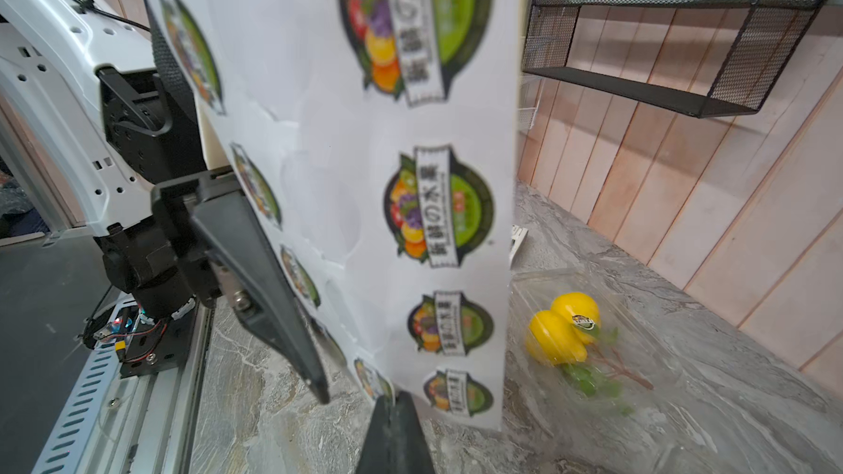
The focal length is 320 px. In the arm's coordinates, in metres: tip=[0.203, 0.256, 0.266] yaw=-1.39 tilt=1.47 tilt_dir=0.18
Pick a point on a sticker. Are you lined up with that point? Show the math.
Sticker: at (415, 2)
Spot straight below the gripper: (398, 412)
Error right in the picture ≈ 0.002 m
Error up in the picture ≈ 0.005 m
Picture right, in the arm's axes = (cos(yaw), sin(yaw)) = (cos(-1.39), sin(-1.39)) = (0.180, -0.984)
Picture up, in the arm's axes = (-sin(yaw), cos(yaw)) = (0.984, 0.180)
Move = error right · picture right + error up · picture up = 0.002 · (0.180, -0.984) + 0.005 · (0.984, 0.180) = (0.005, -0.001) m
New position = tip + move = (0.203, 0.256) + (0.005, -0.001) = (0.208, 0.255) m
Length of the move = √(0.005² + (-0.001)²) = 0.005 m
Lined up (within 0.02 m)? 0.005 < 0.02, so yes
